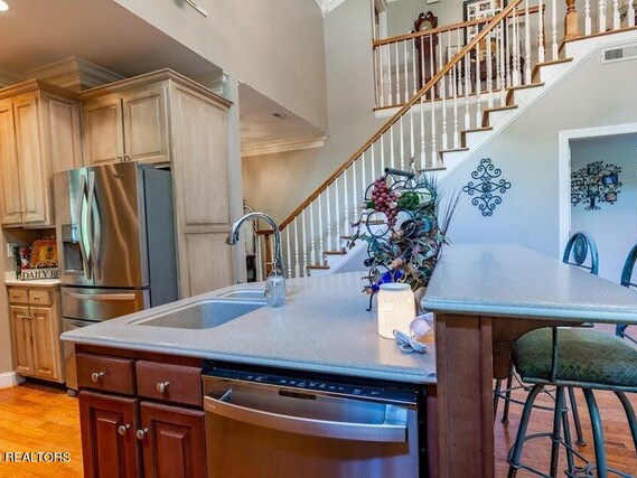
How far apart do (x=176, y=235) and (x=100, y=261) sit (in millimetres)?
551

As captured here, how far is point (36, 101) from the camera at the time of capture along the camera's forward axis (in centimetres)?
292

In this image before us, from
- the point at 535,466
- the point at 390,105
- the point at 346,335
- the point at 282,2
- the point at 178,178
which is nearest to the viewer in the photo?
the point at 346,335

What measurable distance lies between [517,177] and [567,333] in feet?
9.26

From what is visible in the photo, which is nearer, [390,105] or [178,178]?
[178,178]

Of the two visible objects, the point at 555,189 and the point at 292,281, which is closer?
the point at 292,281

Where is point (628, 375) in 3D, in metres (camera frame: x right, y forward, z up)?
(0.84, 0.95, -0.37)

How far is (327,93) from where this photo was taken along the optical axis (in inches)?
226

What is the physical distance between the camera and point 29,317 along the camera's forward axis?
3.09 metres

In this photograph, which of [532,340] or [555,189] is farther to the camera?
[555,189]

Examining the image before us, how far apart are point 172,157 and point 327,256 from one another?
2.19m

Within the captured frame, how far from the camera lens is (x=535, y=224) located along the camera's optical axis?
11.9 feet

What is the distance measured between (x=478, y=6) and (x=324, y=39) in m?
2.51

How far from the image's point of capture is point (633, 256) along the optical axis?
1.27 metres

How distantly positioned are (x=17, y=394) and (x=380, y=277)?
3363 mm

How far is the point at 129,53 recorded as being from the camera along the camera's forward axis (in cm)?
289

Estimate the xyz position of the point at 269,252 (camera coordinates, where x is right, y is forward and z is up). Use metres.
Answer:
(-0.69, 5.19, -0.19)

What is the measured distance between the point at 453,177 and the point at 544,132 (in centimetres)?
95

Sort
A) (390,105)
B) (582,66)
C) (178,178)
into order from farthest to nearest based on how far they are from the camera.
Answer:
1. (390,105)
2. (582,66)
3. (178,178)

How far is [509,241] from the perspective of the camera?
147 inches

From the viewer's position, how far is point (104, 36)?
2633mm

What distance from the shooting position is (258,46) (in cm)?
385

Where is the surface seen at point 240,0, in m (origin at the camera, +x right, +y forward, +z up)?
(-0.76, 3.58, 2.33)
